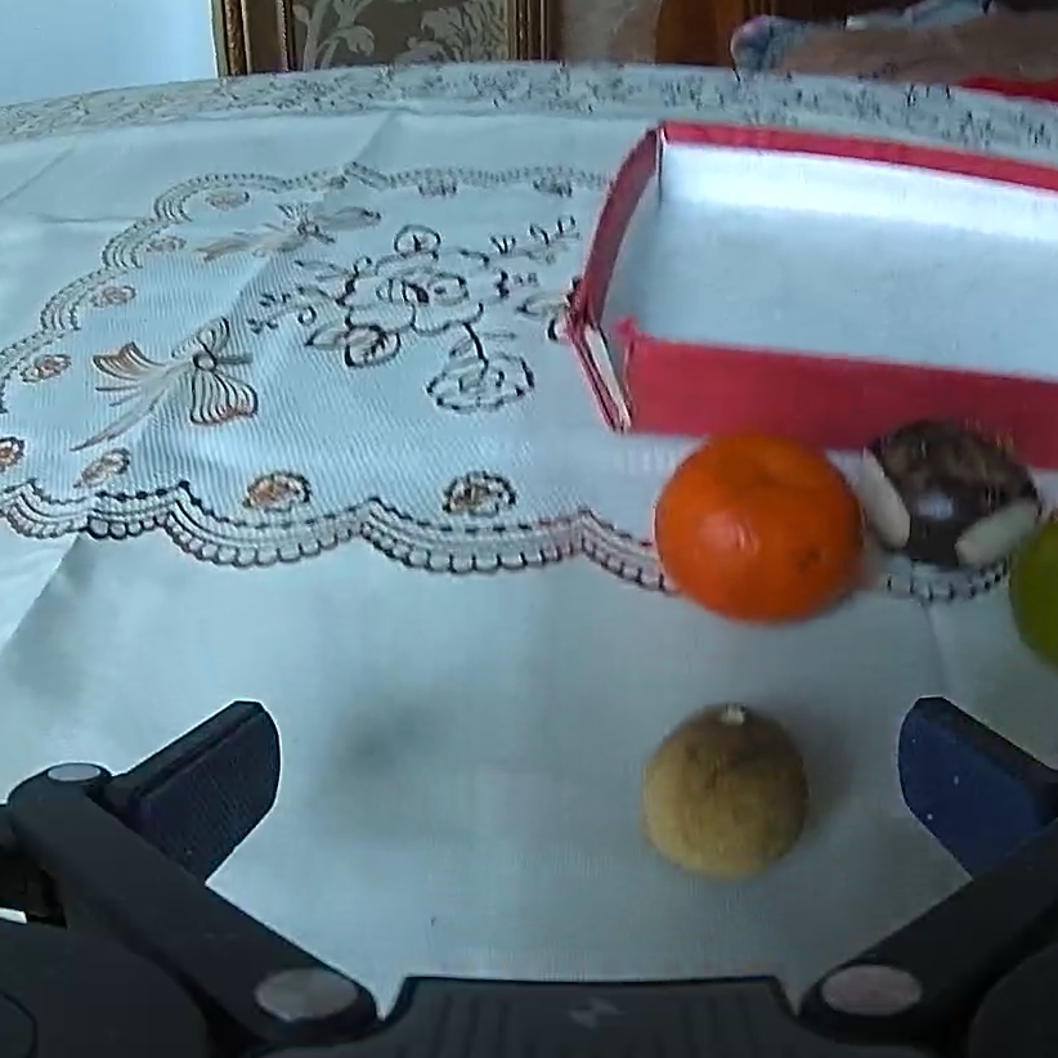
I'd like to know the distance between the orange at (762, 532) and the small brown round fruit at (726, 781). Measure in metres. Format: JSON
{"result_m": 0.060}

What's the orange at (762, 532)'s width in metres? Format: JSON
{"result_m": 0.044}

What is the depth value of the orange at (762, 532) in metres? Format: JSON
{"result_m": 0.193}

